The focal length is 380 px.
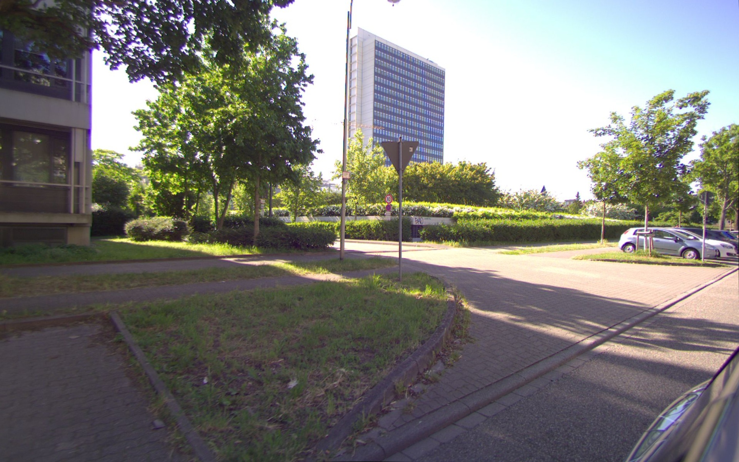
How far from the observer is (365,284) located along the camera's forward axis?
25.4 feet

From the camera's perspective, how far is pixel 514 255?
628 inches

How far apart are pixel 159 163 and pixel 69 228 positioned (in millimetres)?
7183

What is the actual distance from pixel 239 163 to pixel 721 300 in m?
13.7

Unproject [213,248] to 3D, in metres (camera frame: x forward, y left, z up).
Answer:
(12.78, 5.06, -0.70)

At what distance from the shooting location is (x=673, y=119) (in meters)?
15.2

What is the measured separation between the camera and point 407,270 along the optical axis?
1012 cm

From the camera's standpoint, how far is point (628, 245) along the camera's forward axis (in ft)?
66.4

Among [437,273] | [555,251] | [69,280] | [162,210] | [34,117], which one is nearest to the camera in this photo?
[69,280]

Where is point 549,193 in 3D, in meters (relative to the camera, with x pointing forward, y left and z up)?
(60.44, -29.27, 4.98)

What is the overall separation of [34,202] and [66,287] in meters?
9.99

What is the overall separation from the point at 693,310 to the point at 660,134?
43.5 ft

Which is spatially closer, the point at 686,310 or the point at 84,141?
the point at 686,310

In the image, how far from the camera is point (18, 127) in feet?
43.8

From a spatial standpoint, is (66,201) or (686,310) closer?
(686,310)

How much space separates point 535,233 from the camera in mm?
26644

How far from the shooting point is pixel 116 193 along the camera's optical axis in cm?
2586

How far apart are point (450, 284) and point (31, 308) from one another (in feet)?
23.0

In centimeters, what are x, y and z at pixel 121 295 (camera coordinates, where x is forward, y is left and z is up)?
(617, 393, -107)

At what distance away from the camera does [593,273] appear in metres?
11.7

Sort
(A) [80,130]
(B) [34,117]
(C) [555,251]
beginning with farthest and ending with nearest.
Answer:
(C) [555,251] → (A) [80,130] → (B) [34,117]

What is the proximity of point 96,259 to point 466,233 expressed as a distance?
17.0m

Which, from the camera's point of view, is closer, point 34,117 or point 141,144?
point 34,117
